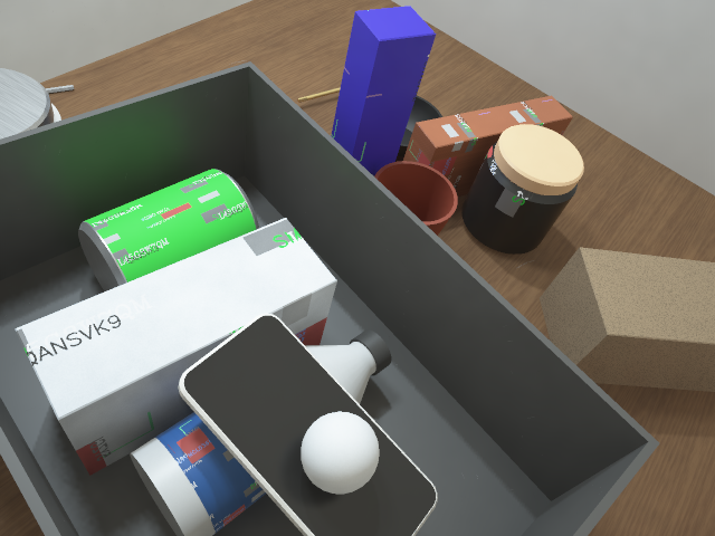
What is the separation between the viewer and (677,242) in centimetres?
59.6

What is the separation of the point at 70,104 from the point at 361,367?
394 mm

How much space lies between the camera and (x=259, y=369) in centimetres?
31.9

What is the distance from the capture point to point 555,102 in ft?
1.86

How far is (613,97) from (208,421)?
59.7 centimetres

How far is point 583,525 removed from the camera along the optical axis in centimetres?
27.6

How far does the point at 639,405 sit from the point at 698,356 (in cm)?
6.2

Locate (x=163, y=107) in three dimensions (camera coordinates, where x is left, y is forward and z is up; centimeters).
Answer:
(14.0, 41.4, 11.6)

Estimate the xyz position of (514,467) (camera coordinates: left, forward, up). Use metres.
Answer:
(-0.113, 0.412, -0.143)

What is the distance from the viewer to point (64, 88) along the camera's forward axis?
556 mm

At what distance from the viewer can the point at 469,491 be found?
395mm

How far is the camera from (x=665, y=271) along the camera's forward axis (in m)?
0.46

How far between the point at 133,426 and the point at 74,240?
17.8 cm

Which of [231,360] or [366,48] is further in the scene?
[366,48]

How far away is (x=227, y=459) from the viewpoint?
0.32 metres

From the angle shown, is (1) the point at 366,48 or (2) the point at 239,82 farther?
(2) the point at 239,82

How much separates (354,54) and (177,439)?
0.27m

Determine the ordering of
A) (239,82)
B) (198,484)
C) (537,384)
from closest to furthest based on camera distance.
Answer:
(198,484) → (537,384) → (239,82)

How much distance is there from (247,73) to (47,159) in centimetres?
15.8

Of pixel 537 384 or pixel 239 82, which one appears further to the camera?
pixel 239 82

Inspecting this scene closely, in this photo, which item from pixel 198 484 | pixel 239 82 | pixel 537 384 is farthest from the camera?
pixel 239 82

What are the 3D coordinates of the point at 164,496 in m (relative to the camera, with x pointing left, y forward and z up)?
(0.100, 0.298, -0.119)

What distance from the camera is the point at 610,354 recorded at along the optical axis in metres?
0.43
